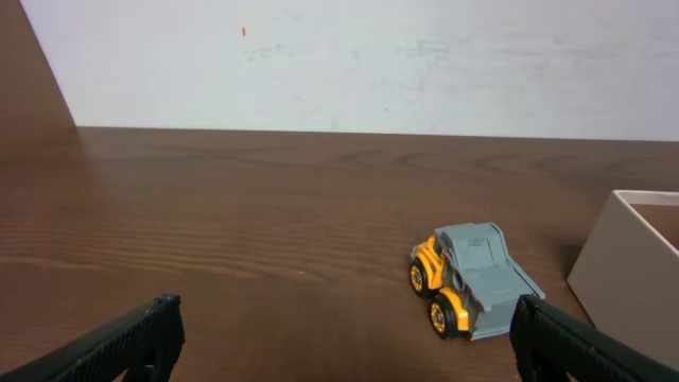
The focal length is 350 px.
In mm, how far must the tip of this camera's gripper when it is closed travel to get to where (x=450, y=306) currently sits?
187

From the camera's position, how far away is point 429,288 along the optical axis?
28.7cm

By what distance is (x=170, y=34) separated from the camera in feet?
1.838

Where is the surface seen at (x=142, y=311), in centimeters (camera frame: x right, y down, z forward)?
(-4.7, 2.8, 8.1)

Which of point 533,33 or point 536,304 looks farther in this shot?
point 533,33

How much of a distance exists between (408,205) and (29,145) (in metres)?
0.638

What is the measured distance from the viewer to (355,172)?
50.0 centimetres

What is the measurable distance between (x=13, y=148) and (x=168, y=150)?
9.62 inches

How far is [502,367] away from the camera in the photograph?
25.3 centimetres

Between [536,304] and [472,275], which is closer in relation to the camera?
[536,304]

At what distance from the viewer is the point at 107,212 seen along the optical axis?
42.2 centimetres

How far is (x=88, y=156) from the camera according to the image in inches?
21.79

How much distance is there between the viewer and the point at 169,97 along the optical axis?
61.9cm

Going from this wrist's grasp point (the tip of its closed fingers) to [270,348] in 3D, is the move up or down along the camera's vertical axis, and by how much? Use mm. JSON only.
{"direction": "down", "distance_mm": 89}

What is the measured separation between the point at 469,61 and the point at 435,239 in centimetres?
36.8

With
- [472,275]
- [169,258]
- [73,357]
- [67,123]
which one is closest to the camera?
[73,357]

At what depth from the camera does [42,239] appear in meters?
0.380

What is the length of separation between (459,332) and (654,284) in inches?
5.19

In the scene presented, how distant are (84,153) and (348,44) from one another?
46.9 centimetres

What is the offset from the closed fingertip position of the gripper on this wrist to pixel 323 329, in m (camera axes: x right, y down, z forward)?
(-0.015, 0.079, 0.187)

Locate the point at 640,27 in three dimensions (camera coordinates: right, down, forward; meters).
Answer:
(0.425, -0.235, 0.487)

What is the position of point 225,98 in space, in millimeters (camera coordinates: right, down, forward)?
(-208, -166, 610)

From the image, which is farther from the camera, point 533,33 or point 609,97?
point 609,97

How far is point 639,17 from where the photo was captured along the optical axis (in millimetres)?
482

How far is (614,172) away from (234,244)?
1.738 feet

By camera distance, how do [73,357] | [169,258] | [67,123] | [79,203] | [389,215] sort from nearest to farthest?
[73,357], [169,258], [389,215], [79,203], [67,123]

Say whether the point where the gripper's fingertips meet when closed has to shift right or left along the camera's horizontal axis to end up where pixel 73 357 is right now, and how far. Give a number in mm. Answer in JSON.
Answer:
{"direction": "left", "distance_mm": 48}
